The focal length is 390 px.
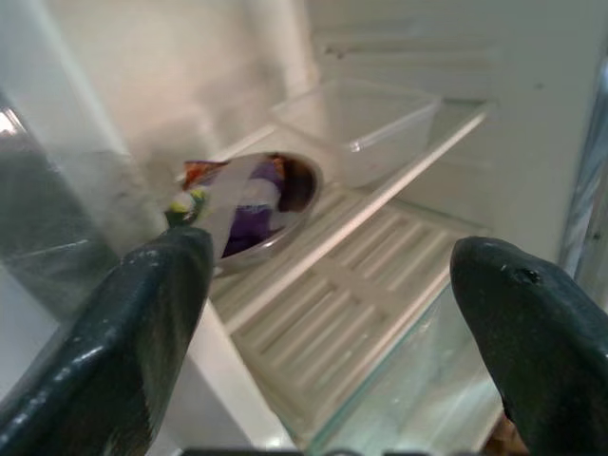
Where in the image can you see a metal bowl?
(275,214)

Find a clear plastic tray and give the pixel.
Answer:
(361, 119)

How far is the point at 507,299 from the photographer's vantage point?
0.247ft

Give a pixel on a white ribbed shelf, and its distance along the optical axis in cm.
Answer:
(332, 294), 46.8 cm

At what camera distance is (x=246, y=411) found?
0.160 metres

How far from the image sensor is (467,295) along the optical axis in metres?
0.092

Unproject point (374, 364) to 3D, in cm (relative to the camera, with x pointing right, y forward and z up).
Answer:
(7.3, 40.9, -14.8)

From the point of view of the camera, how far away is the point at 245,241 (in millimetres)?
277

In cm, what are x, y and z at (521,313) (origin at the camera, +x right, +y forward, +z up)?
(4.1, 7.2, -1.6)

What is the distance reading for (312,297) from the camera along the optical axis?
47.1 cm

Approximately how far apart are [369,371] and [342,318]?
6.5cm

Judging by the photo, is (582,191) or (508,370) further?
(582,191)

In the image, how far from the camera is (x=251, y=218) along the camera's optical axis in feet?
0.951

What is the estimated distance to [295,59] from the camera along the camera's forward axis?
54.8 cm

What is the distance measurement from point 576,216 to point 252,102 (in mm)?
424

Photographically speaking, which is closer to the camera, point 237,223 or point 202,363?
point 202,363

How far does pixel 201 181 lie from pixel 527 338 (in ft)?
1.009

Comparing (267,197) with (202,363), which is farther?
(267,197)

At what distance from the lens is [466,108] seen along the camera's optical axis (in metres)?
0.433

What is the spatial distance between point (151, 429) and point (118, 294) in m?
0.028
